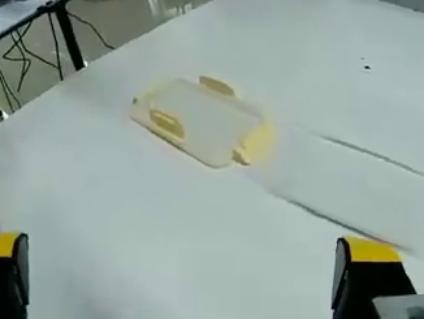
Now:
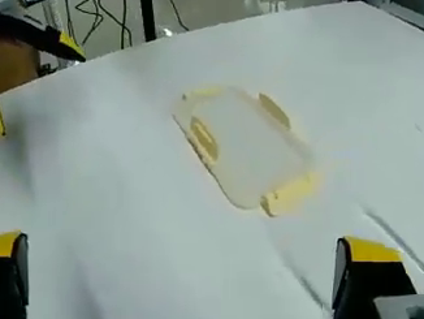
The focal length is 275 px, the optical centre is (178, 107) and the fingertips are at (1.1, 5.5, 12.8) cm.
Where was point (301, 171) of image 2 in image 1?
[258, 124]
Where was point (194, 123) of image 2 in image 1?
[153, 114]
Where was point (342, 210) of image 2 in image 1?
[304, 143]
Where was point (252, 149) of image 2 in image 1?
[210, 120]
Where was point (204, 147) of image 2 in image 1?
[169, 131]
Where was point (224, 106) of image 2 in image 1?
[176, 94]
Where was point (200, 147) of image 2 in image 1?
[165, 132]
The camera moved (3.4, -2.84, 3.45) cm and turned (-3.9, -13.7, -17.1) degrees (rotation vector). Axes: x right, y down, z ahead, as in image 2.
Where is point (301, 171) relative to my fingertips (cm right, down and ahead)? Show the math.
In image 1: (258, 124)
Lens distortion: too large to triangulate
Depth by eye ≈ 26.6 cm
Right of the camera ≈ 13.0 cm
Down from the camera ≈ 6.8 cm
Offset = (right, down, depth) - fingertips = (13.0, 6.8, 26.6) - (1.1, 5.5, 12.8) = (11.9, 1.3, 13.8) cm
Between the fingers? no
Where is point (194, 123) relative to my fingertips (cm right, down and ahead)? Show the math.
In image 1: (153, 114)
Lens distortion: small
Corrected for the turn = (153, 114) rotated by (3.9, 13.7, 17.1) degrees = (220, 98)
Disparity in x = 220 - 194 = 26 px
Pixels from centre = 220 - 178 = 42 px
Depth = (focal length × move right - pixels from centre × move ahead) / disparity = (275 × 3.4 - 42 × 3.45) / 26 = (935 - 144.9) / 26 = 790.1 / 26 = 30.4 cm
Right of the camera = (x - centre x) × depth / focal length = (194 - 178) × 30.4 / 275 = 1.8 cm
Down from the camera = (y - centre y) × depth / focal length = (123 - 107) × 30.4 / 275 = 1.8 cm
Offset = (right, down, depth) - fingertips = (1.8, 1.8, 30.4) - (1.1, 5.5, 12.8) = (0.7, -3.7, 17.6) cm
Between the fingers? no
